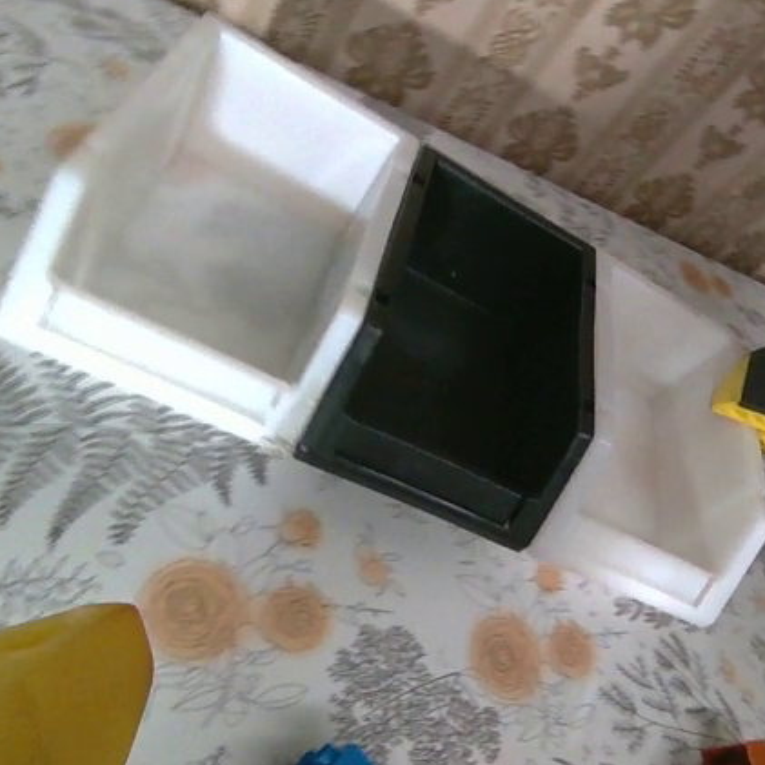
If something struck the orange-brown square lego brick at <747, 758> on its left as seen in the photo, would the orange-brown square lego brick at <747, 758> move toward the middle or the edge of the frame?
Options: the edge | the middle
the edge

If this image were projected onto a see-through screen, is the orange-brown square lego brick at <747, 758> on the left or right for viewers behind the screen?
Options: right | left
left

